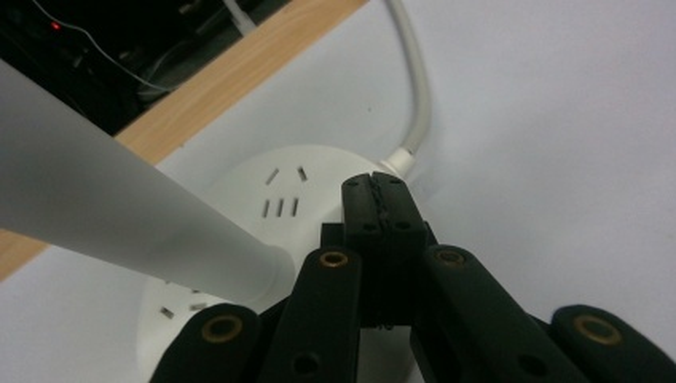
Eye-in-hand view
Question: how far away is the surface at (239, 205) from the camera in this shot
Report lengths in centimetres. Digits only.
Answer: 14.3

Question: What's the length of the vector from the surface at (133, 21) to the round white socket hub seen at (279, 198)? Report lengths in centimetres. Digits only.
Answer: 170.0

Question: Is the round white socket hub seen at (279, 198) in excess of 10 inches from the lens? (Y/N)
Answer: N

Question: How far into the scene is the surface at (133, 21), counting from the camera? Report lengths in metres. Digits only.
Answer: 1.434

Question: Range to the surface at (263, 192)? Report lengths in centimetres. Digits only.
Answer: 14.1

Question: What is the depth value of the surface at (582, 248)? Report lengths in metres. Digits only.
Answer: 0.119

